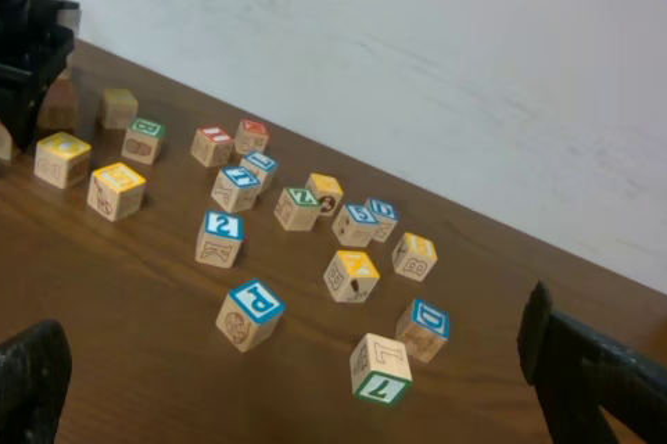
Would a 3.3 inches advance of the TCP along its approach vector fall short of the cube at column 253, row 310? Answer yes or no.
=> yes
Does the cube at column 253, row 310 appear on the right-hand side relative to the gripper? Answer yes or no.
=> no
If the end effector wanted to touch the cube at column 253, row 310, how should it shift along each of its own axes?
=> left: 1.0 inches / down: 4.6 inches / forward: 6.3 inches
